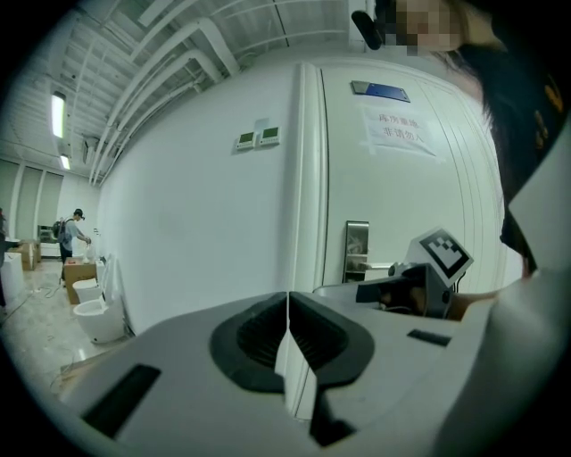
Input: i need the depth for the spot at pixel 335,120
Tell me briefly.
Output: About 42.7 cm from the camera.
Input: depth of the spot at pixel 352,220
Tell me briefly.
Output: Approximately 39.3 cm.
Input: I want to know how far the spot at pixel 260,247 is from the camera. Tell me briefly.
Output: Looks like 45.6 cm.
Input: How far back from the lens is the spot at pixel 310,165? Tell me briefly.
Output: Around 42.2 cm.
